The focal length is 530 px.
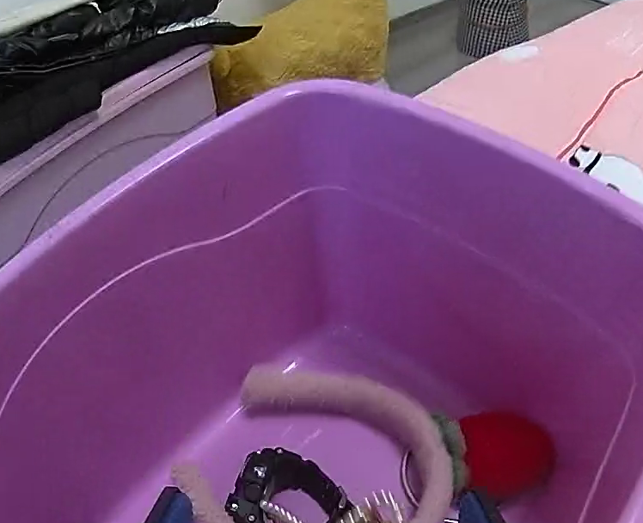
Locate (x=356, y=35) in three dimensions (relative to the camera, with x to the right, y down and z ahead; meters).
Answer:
(0.096, -0.658, 1.427)

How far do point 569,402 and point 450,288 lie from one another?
9.5 centimetres

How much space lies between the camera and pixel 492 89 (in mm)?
634

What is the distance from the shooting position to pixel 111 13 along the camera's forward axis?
36.85 inches

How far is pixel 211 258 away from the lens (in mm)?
293

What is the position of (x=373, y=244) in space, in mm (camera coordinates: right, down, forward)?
(32, -11, 329)

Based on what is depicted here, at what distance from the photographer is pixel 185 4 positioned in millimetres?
1008

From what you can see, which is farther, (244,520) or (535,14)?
(535,14)

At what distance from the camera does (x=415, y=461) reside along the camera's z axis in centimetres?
31.3

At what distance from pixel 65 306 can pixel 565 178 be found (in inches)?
9.28

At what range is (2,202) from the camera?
82.0 cm

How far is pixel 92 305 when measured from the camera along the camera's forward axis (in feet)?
0.798

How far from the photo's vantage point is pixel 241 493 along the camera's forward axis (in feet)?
0.839

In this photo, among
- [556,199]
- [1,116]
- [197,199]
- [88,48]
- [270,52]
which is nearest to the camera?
[556,199]

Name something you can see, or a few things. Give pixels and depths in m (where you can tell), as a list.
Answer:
- black chain-like band (288, 479)
- pink plush headband (409, 427): 0.305 m

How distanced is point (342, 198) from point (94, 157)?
30.43 inches

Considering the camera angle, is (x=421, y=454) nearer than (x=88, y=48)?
Yes

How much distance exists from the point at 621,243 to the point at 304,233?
0.192 m
